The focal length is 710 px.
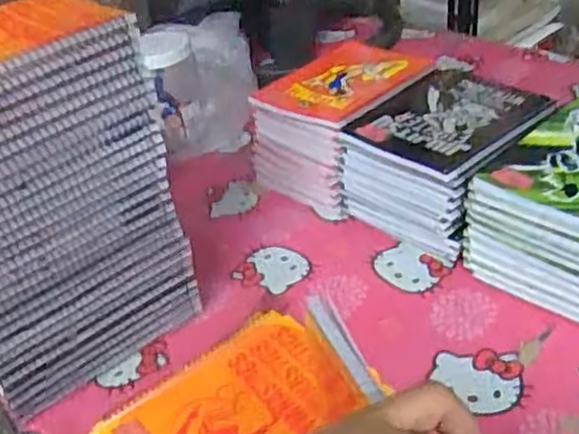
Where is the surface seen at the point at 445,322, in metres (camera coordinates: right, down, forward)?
(0.148, 0.100, 0.670)

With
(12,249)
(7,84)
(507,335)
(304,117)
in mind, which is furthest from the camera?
(304,117)

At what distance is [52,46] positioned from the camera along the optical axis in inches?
21.25

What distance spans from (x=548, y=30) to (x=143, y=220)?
1.05m

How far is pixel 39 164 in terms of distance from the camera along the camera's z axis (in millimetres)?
565

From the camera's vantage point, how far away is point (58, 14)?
599 mm

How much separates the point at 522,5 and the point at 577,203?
885 millimetres

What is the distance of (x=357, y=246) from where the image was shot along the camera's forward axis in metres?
0.78

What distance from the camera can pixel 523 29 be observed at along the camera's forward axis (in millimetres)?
1347

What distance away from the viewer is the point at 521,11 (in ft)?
4.43

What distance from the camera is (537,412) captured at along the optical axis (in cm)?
57.6

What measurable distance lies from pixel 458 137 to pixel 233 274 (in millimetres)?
284

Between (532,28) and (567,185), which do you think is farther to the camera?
(532,28)

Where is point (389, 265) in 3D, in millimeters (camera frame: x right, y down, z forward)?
(107, 52, 751)

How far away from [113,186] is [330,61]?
0.42 m

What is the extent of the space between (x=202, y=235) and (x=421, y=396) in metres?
0.62

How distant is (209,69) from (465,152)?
487 mm

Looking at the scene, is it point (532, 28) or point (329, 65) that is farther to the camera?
point (532, 28)

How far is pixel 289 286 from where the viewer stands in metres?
0.74

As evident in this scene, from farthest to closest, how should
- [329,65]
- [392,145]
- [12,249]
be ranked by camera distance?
[329,65] > [392,145] > [12,249]

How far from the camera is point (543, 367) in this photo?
61.1 centimetres

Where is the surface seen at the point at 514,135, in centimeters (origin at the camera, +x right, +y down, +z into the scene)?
(22.8, -8.3, 70.9)

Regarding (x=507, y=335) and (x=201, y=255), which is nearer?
(x=507, y=335)
